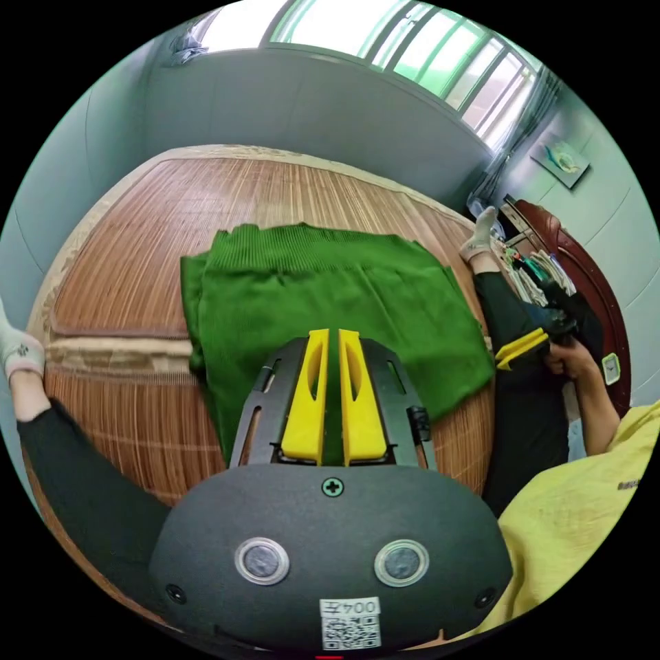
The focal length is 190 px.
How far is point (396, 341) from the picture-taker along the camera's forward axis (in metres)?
0.279

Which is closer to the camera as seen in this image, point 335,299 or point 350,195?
point 335,299

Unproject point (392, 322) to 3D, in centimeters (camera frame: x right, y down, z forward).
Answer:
(9.3, -2.1, 29.1)

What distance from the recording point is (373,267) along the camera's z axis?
33.8 centimetres

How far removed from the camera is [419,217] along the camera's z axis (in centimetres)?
59.9

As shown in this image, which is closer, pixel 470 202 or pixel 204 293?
pixel 204 293

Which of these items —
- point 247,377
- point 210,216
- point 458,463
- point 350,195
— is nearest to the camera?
point 247,377

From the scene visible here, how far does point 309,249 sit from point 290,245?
33 mm

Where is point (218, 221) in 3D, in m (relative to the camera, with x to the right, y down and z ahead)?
(-0.220, -0.219, 0.299)

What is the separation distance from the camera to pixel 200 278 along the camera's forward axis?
226 millimetres

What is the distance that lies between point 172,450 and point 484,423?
51.3 cm

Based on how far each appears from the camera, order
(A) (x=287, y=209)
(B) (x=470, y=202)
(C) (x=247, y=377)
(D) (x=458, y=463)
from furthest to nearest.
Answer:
1. (B) (x=470, y=202)
2. (A) (x=287, y=209)
3. (D) (x=458, y=463)
4. (C) (x=247, y=377)

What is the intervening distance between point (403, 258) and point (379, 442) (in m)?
0.418

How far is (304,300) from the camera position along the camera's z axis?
10.19 inches

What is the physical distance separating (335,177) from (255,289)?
1.918ft

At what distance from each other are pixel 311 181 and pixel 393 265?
38.9 centimetres

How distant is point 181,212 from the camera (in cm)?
28.0

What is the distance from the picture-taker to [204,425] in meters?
0.172

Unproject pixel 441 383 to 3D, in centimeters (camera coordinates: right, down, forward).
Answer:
(17.3, 7.5, 27.5)

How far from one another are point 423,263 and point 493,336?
28.7 cm

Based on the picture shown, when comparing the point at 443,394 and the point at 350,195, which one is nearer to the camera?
the point at 443,394

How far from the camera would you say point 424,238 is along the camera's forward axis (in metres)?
0.528

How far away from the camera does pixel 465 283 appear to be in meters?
0.499
